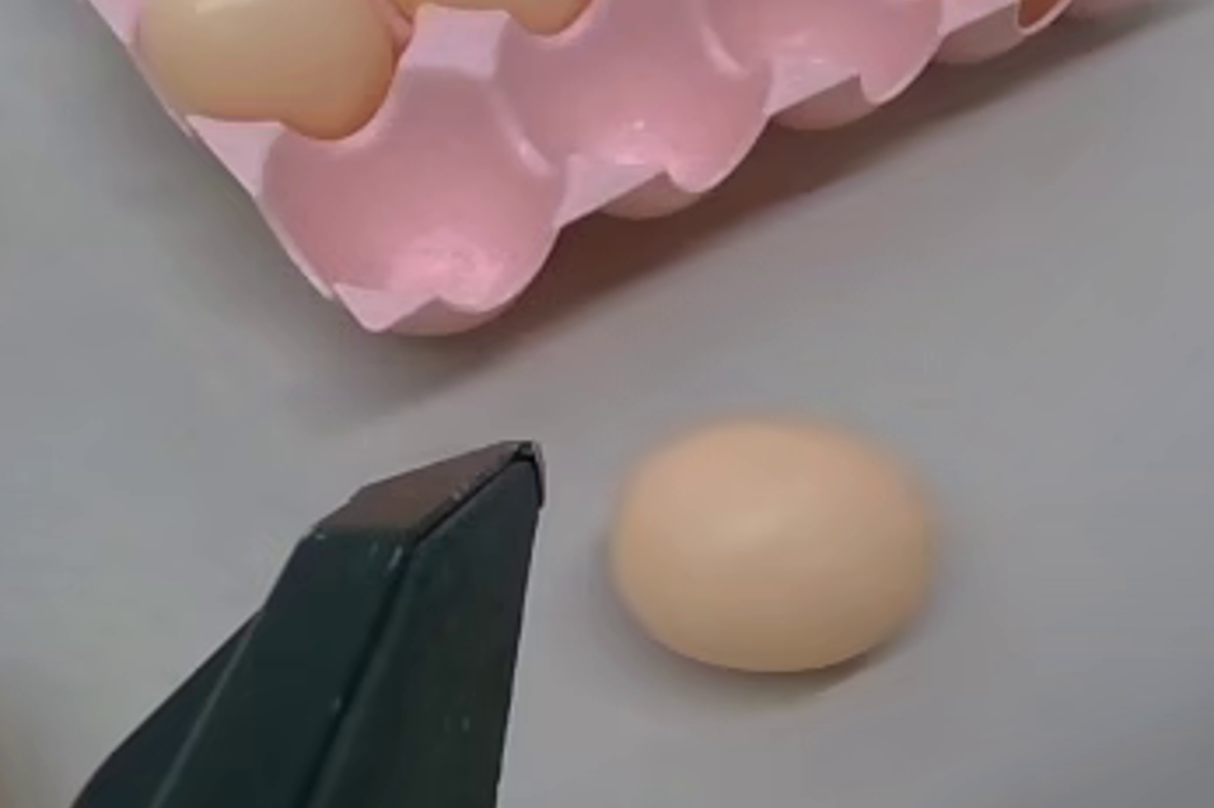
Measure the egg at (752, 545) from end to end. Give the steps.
Physical size ~ 4.8 cm
Edges: (610, 545), (932, 545)
Size in the image = 932 - 610 = 322 px
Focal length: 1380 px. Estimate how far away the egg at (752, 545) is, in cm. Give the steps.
Depth = focal length * physical size / size in the image = 1380 * 4.8 / 322 = 20.6 cm
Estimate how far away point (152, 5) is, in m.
0.224
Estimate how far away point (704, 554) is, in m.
0.194
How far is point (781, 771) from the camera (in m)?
0.203
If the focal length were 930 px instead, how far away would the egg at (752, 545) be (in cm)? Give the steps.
Depth = focal length * physical size / size in the image = 930 * 4.8 / 322 = 13.9 cm
